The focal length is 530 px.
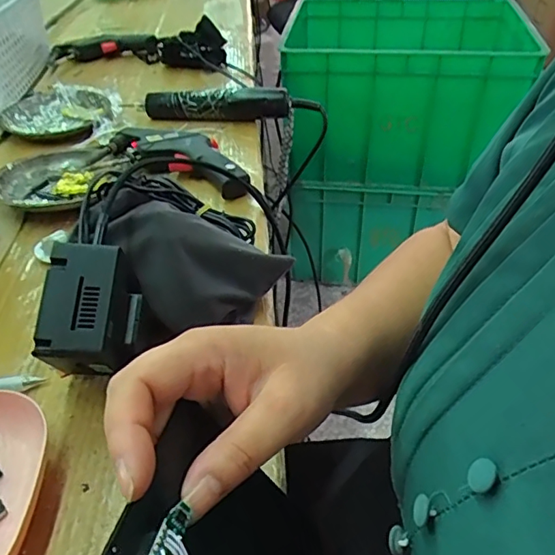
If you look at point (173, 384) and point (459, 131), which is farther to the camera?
point (459, 131)

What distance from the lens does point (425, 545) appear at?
0.699 feet

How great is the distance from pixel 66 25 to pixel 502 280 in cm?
122.6

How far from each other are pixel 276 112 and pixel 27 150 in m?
0.35

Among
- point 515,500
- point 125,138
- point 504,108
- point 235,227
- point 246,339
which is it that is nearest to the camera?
point 515,500

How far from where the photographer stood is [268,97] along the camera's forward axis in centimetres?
71.3

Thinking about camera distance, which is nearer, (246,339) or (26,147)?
(246,339)

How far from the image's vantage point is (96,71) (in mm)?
958

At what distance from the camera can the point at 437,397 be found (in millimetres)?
227

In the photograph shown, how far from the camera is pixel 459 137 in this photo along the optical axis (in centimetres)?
125.0

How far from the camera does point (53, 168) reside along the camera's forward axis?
661mm

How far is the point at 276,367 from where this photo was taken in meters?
0.24

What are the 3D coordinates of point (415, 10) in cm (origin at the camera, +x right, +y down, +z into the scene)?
(38.6, -74.6, 148.8)

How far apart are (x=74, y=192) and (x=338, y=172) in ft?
2.92

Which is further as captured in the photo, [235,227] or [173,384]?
[235,227]

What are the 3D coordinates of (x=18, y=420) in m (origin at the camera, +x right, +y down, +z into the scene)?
(-0.173, 0.095, 0.355)

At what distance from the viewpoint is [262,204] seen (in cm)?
58.2

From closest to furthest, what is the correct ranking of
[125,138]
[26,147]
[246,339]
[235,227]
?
[246,339]
[235,227]
[125,138]
[26,147]

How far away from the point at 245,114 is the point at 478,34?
103.7 centimetres

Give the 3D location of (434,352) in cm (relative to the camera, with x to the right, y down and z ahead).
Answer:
(7.1, 3.4, 24.2)

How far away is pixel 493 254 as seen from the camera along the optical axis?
23.4 cm

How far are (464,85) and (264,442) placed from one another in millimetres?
1160

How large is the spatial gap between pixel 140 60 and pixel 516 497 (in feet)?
3.24
